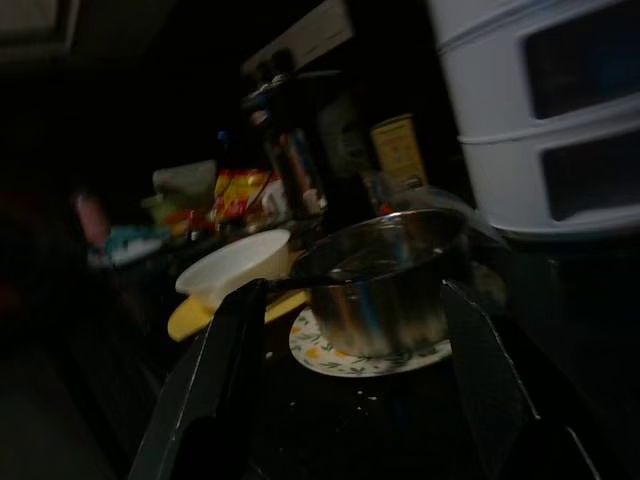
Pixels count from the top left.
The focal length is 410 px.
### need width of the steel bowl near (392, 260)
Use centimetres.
13 centimetres

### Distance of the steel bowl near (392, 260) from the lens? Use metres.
0.40 metres

